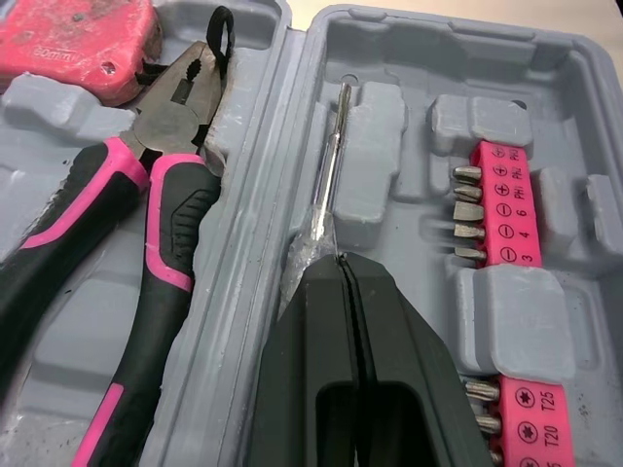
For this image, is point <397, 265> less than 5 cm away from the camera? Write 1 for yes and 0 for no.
0
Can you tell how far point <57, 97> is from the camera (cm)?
14 cm
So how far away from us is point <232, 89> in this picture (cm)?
14 cm
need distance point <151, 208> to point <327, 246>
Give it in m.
0.05 m
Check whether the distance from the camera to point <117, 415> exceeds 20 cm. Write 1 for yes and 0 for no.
0
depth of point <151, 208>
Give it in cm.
11 cm
